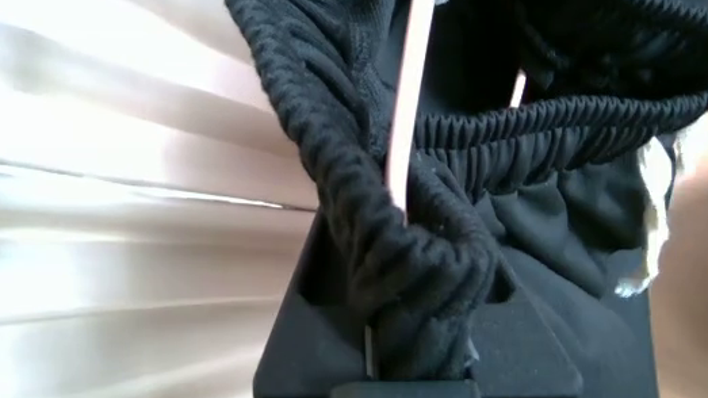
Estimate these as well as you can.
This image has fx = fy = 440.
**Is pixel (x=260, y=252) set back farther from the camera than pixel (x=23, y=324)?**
yes

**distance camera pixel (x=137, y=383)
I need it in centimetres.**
91.8 centimeters

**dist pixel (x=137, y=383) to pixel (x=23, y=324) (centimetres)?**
28.9 centimeters

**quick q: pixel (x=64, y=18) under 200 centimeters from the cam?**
yes

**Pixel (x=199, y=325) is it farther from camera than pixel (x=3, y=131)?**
yes

